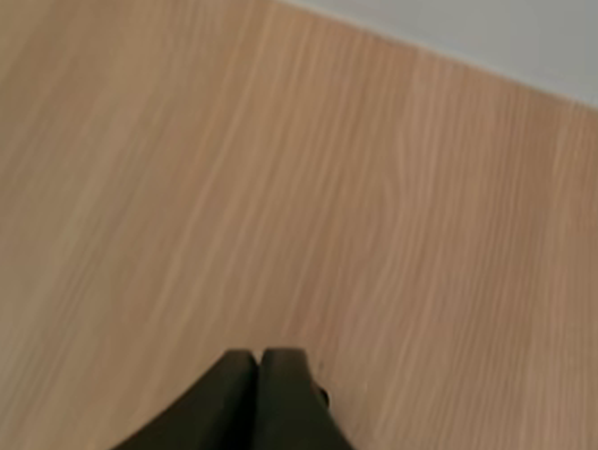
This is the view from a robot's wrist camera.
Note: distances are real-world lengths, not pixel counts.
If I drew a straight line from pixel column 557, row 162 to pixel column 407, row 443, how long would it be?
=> ~6.4 in.
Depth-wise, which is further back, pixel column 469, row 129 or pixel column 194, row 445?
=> Pixel column 469, row 129.
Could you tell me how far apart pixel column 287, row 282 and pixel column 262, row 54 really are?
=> ~4.7 in.
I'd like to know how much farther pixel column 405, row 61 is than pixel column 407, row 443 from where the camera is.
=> ~2.9 in.
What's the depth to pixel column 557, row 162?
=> ~13.7 in.
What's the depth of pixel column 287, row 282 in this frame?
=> ~11.9 in.
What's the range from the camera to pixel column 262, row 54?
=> ~13.7 in.
